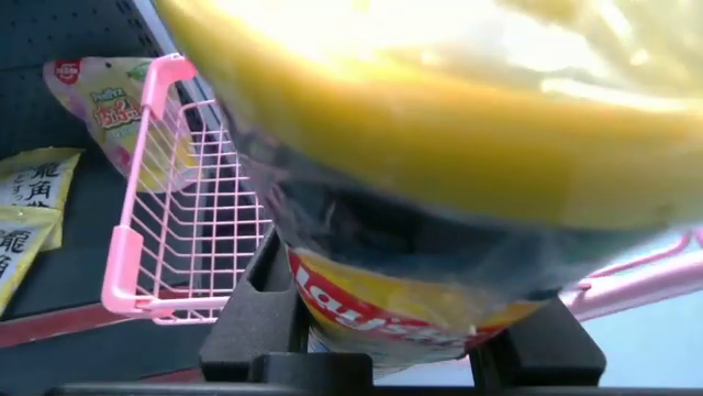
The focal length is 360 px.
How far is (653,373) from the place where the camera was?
876 millimetres

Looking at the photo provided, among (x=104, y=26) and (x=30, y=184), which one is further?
(x=30, y=184)

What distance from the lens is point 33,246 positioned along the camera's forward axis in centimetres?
52.7

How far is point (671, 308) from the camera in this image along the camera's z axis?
954mm

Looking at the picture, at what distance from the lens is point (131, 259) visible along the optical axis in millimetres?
308

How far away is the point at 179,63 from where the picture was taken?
1.416 feet

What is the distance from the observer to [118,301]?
27.9 centimetres

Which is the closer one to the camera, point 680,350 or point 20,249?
point 20,249

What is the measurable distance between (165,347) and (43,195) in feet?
1.190

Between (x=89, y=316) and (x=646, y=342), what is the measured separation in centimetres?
120.0

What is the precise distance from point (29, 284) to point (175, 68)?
0.389 meters

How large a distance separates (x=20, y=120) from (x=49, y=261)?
23.2 cm

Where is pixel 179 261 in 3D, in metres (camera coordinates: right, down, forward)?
(-0.256, 0.091, 0.540)

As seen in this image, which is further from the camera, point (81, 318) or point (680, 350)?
point (680, 350)

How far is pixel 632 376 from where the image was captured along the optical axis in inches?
34.49

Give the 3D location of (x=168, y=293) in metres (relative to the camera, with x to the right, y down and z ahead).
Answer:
(-0.258, 0.132, 0.512)

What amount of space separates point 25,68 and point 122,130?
0.492 ft

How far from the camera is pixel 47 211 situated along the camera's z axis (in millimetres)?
556

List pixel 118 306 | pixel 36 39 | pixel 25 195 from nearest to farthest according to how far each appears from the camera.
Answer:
pixel 118 306 → pixel 36 39 → pixel 25 195

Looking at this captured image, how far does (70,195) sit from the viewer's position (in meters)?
0.593

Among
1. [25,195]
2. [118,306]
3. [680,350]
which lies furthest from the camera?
[680,350]

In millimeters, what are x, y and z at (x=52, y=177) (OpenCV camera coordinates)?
(-486, -37, 587)

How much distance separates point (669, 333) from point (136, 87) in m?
1.274
